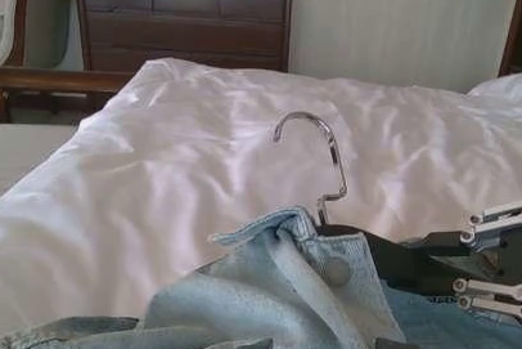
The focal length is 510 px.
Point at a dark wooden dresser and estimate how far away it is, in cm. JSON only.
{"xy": [140, 13], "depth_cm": 271.8}
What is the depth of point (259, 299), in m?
0.28
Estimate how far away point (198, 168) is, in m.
0.68
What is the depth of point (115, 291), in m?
0.43
